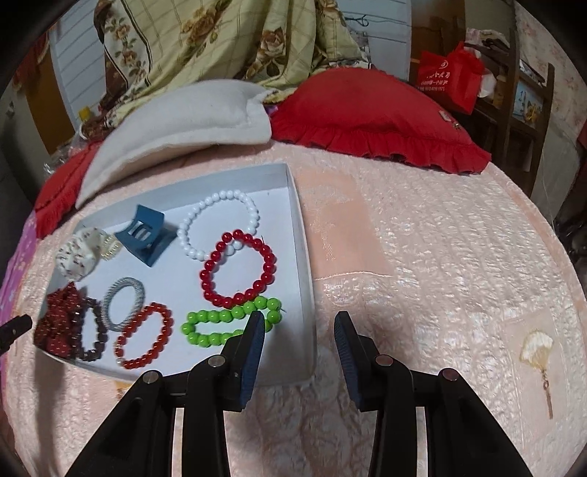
**Which has more distance from the camera: the surface at (367,419) or the pink bedspread at (440,239)?**
pink bedspread at (440,239)

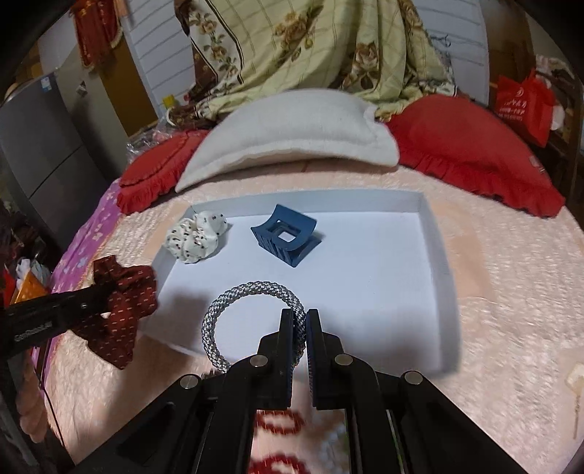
**Which has more distance from the camera: the white scrunchie at (195,237) or the surface at (387,310)?**
white scrunchie at (195,237)

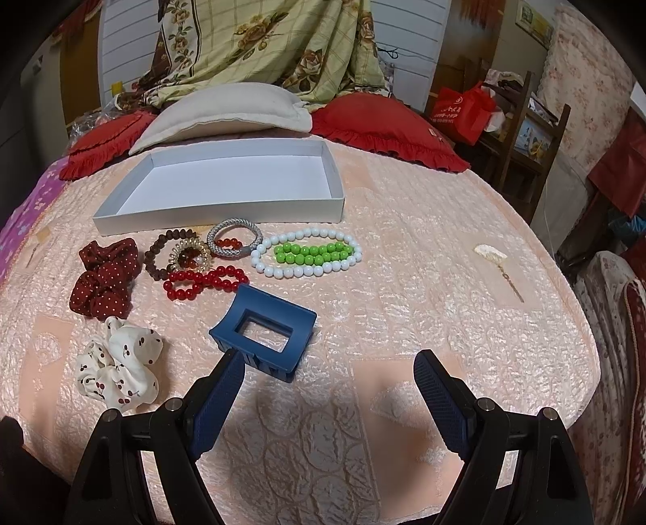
**Which has more distance from the camera: the bed at (424,290) or the surface at (346,352)?**
bed at (424,290)

